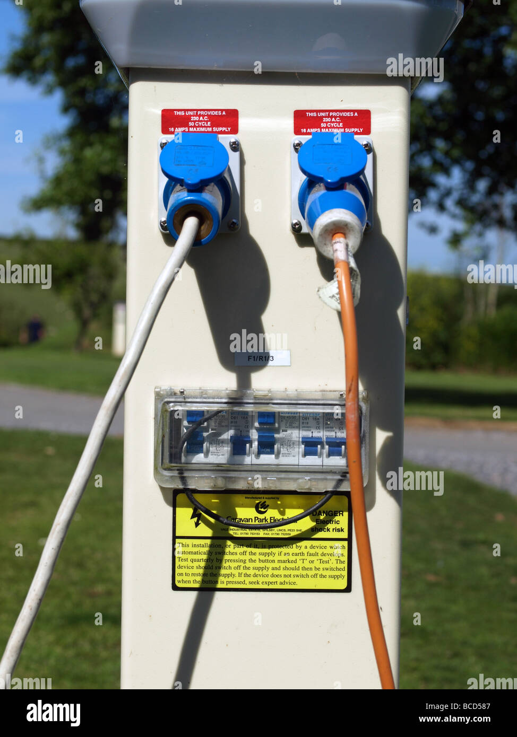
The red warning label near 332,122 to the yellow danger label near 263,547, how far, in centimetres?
~32.9 centimetres.

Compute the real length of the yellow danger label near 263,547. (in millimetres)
~135 millimetres.

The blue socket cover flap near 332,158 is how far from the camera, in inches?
~32.2 inches.

